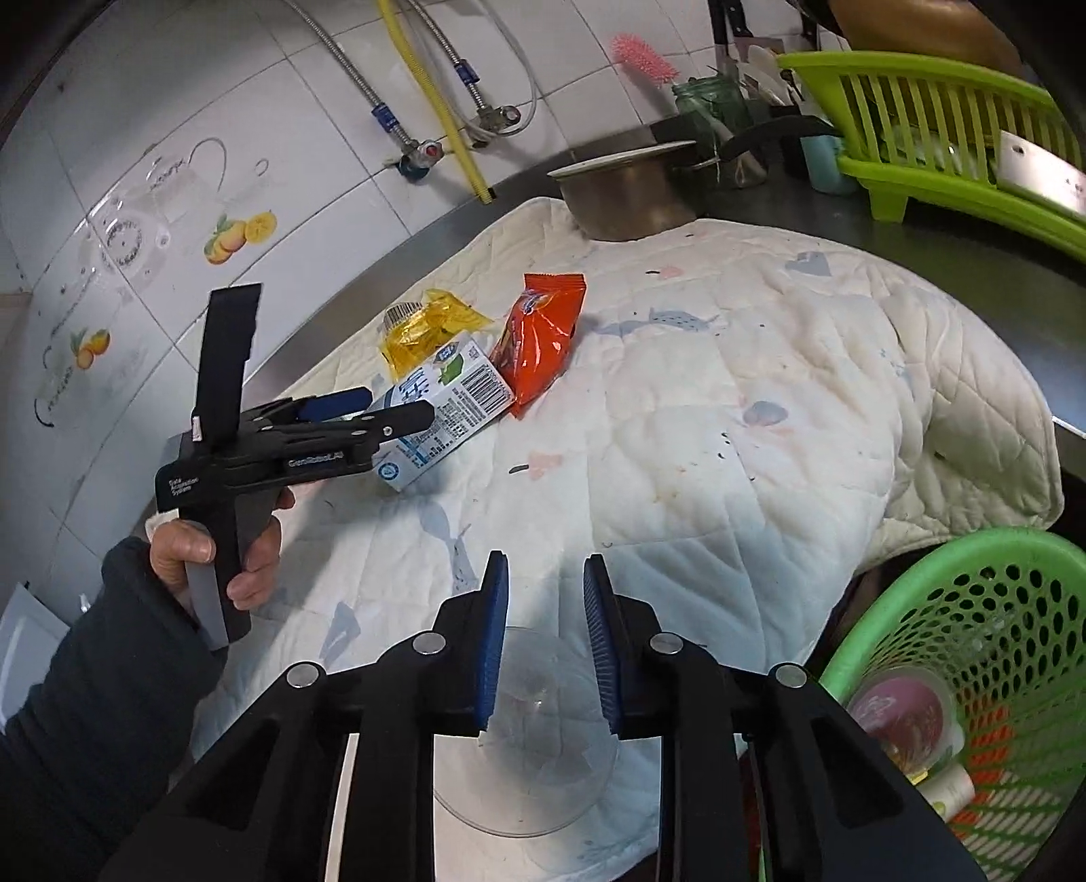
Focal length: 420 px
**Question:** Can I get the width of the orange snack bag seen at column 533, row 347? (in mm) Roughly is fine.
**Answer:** 47 millimeters

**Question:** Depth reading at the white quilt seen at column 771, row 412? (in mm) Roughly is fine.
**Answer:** 178 millimeters

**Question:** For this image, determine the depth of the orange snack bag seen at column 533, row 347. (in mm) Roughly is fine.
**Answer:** 270 millimeters

